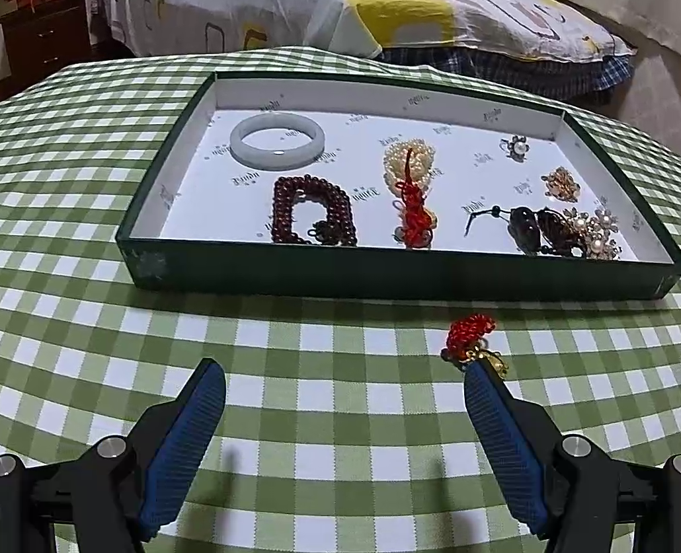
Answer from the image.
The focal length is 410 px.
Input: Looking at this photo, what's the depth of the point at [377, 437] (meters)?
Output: 0.153 m
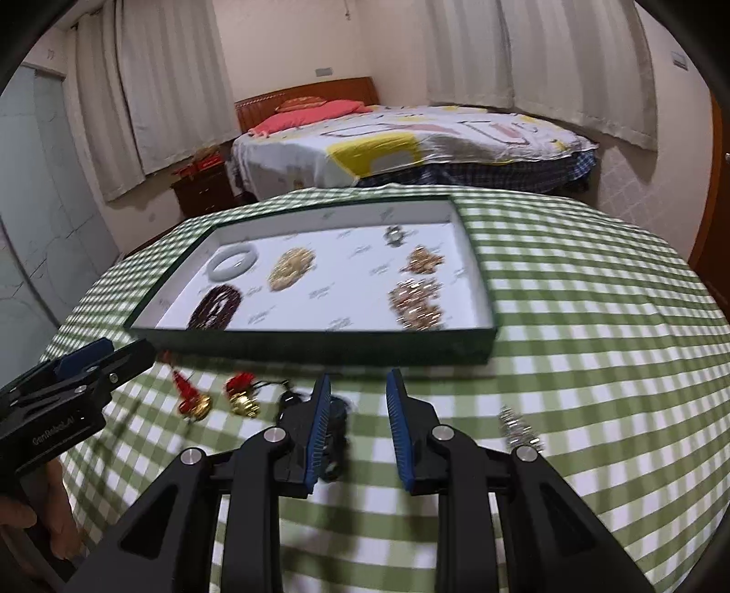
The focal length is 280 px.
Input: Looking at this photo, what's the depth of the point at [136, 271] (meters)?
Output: 0.410 m
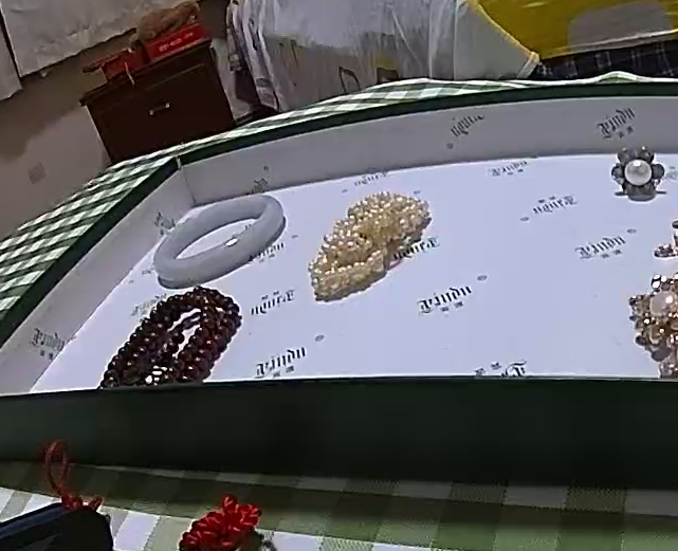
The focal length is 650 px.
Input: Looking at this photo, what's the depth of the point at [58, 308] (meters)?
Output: 0.303 m
